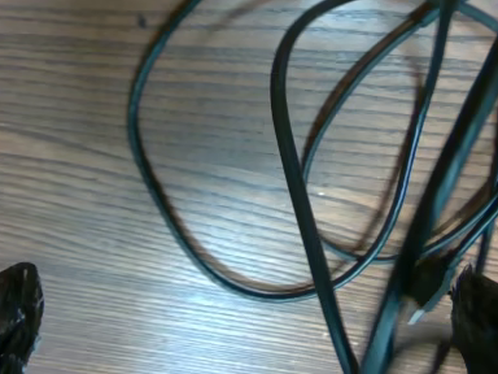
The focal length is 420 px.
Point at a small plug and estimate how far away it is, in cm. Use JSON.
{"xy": [429, 287], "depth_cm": 23.2}
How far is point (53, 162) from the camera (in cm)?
19.8
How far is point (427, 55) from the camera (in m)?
0.188
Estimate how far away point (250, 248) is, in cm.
22.1
